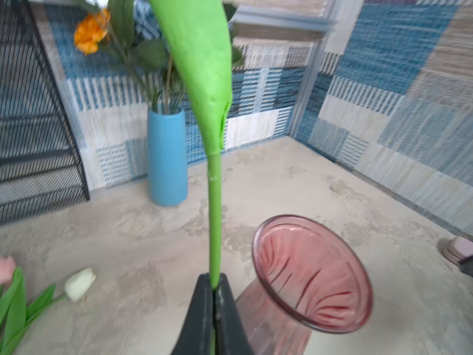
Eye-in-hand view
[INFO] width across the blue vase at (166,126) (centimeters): 7.9
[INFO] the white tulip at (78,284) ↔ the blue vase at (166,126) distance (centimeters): 29.1
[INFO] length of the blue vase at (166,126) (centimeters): 20.7
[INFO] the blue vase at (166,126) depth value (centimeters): 37.9
